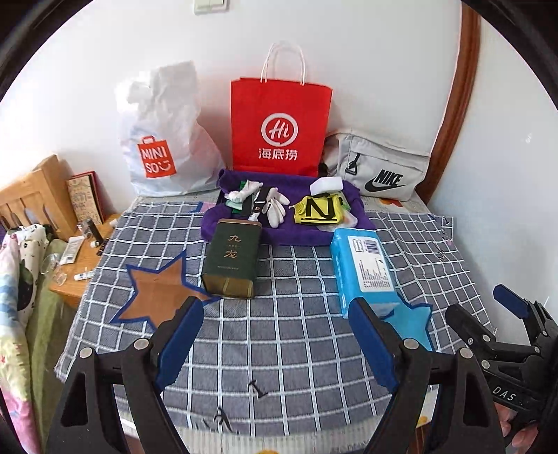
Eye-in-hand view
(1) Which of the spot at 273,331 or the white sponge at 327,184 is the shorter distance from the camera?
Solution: spot at 273,331
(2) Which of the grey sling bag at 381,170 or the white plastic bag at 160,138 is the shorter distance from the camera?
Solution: white plastic bag
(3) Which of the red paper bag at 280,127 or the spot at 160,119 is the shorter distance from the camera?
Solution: spot at 160,119
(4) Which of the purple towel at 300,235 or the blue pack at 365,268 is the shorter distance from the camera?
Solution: blue pack
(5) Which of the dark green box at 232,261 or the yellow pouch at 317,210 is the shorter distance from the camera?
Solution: dark green box
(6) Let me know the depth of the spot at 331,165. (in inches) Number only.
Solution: 22.2
